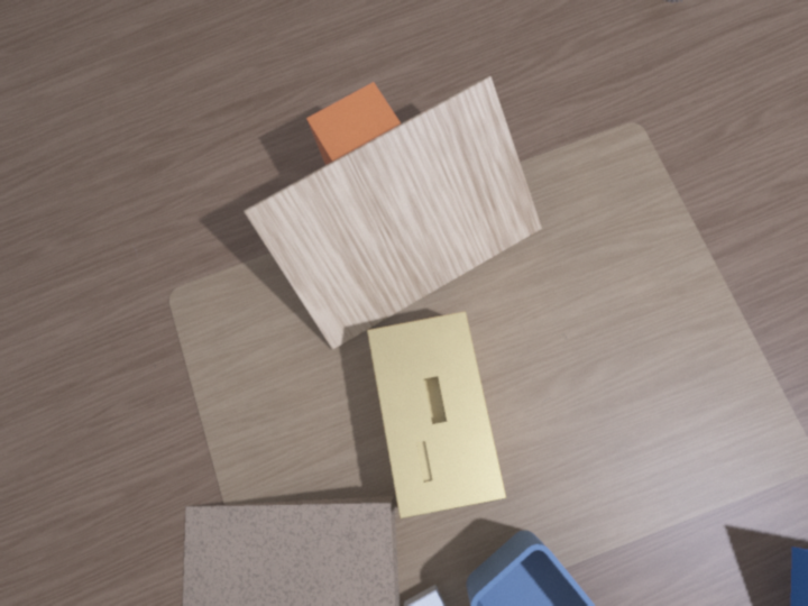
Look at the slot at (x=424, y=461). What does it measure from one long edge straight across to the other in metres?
0.006 meters.
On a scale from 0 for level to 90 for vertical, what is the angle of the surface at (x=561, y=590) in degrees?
0 deg.
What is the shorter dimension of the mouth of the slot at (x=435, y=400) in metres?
0.010 meters.
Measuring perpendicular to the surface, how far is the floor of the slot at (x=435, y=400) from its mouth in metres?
0.013 meters.
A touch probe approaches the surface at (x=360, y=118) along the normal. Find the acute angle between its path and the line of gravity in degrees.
0 deg.
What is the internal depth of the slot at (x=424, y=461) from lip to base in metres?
0.003 meters.
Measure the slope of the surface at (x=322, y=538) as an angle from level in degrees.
14 deg.
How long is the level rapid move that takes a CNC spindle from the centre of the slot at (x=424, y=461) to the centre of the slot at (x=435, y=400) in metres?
0.038 meters.
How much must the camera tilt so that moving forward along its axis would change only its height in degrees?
13 deg.
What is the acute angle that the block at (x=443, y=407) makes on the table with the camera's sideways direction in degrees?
79 deg.
